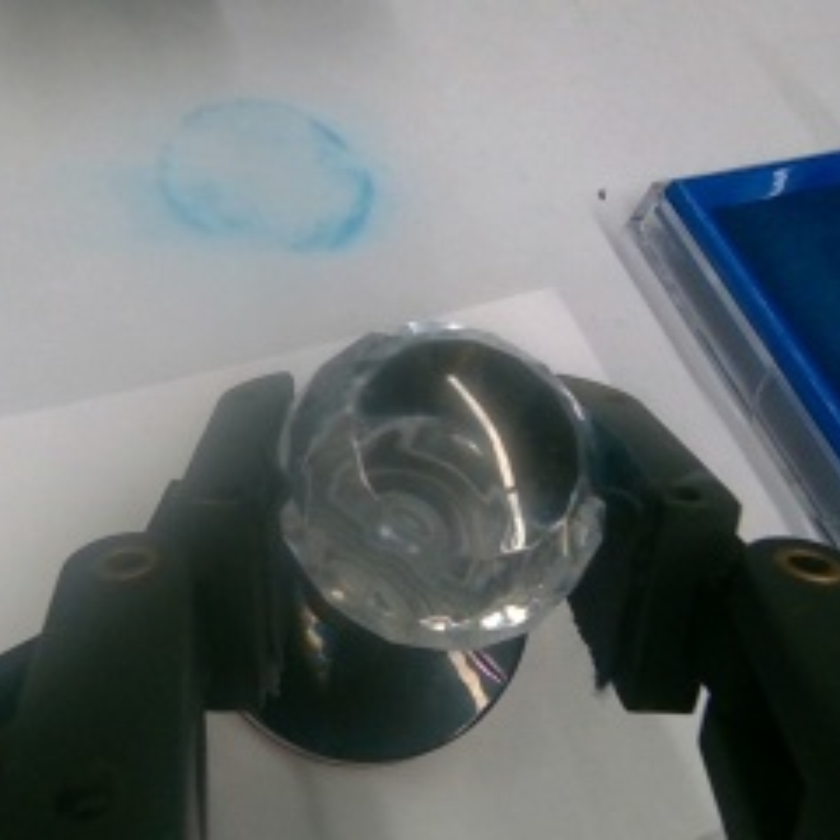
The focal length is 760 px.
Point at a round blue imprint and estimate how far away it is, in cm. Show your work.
Location: (264, 180)
Edge pixels: (166, 153), (372, 194)
Apparent size = √((372 − 166)² + (194 − 153)²) = 210 px
True size ≈ 4.7 cm
Distance = focal length × true size ÷ apparent size = 760 × 4.7 ÷ 210 = 17.0 cm
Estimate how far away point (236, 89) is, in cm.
18.4
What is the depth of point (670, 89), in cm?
21.4
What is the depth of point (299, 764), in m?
0.110
